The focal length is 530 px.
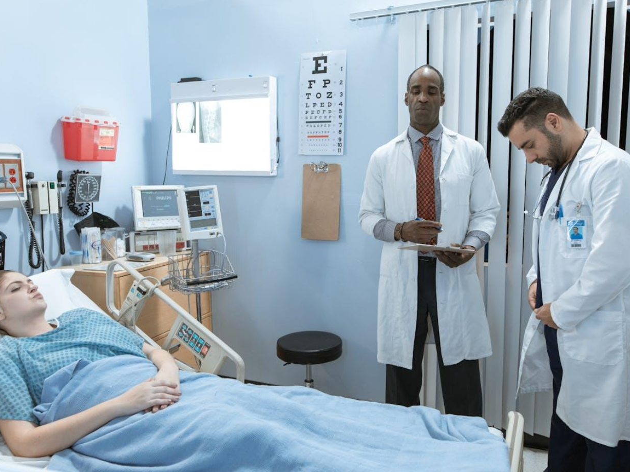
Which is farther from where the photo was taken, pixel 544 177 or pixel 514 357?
pixel 514 357

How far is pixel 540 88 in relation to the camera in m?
1.98

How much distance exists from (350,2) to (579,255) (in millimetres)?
1717

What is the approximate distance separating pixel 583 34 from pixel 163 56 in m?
2.28

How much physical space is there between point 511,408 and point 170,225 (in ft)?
6.72

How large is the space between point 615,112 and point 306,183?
1493mm

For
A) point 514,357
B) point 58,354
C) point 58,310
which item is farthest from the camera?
point 514,357

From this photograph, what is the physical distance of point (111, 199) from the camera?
305cm

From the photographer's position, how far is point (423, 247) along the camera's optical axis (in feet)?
6.88

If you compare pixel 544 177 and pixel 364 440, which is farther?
pixel 544 177

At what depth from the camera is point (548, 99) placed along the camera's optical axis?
6.22 ft

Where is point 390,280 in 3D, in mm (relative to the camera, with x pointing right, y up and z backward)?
(342, -202, -2428)

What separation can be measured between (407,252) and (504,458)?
3.96 ft

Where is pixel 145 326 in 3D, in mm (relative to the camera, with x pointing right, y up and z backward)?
(-847, -451, -2634)

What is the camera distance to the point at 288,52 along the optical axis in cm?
292

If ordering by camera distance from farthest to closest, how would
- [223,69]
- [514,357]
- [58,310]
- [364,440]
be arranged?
[223,69] → [514,357] → [58,310] → [364,440]

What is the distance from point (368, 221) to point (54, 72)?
1719mm

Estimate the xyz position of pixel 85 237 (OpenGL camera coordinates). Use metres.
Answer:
(-1.17, -0.01, -2.70)

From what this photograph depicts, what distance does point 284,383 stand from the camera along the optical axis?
3159 mm

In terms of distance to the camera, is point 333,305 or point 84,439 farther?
point 333,305

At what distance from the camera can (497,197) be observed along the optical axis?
2464mm

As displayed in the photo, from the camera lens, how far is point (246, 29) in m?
3.00

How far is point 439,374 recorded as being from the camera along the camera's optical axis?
2.67 meters
